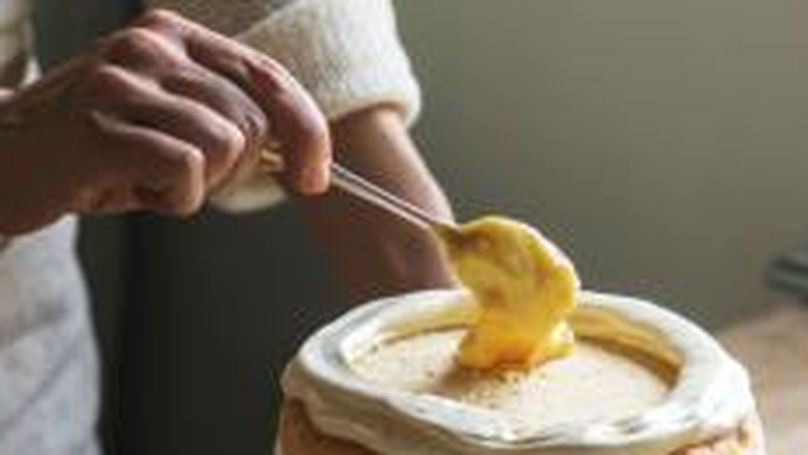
Report the depth value at the cake frosting swirl at (498, 432). (Unit: cm)
151
From the camera, how far is the metal spoon, in cm?
166
So how far away from us is the spot at pixel (5, 334) in this picture, in cm?
207
If I'm looking through this camera, how far away is the spot at pixel (372, 274), in cm?
191
How far from the metal spoon at (372, 197) is the cake frosting swirl at (498, 432), in cm?
19
how far away is the spot at pixel (89, 141) from the camera in this shot
(Unit: cm)
160
Please report the distance between the lens and the spot at pixel (103, 176). (Unit: cm)
160
